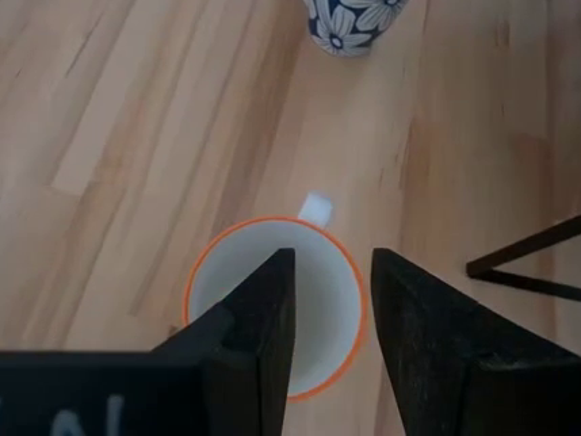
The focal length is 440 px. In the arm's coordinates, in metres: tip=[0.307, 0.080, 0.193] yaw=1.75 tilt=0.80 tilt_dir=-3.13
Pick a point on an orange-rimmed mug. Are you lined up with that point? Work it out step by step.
Orange-rimmed mug: at (327, 303)
Where the gripper would land if lowered straight down: (265, 353)
Gap right in the image ≈ 0.021 m
Gap up in the image ≈ 0.015 m
Image right, in the arm's axes = (cos(yaw), sin(yaw)) = (cos(1.75), sin(1.75)) = (-0.178, 0.984)
Image up, in the arm's axes = (-sin(yaw), cos(yaw)) = (-0.984, -0.178)
Move = gap right * image right + gap up * image up = 0.021 * (-0.178, 0.984) + 0.015 * (-0.984, -0.178) = (-0.018, 0.018) m
New position = tip + move = (0.307, 0.080) + (-0.018, 0.018) = (0.289, 0.098) m
Length of the move = sqrt((-0.018)^2 + 0.018^2) = 0.025 m
Lined up (within 0.02 m)? 0.025 >= 0.02, so no
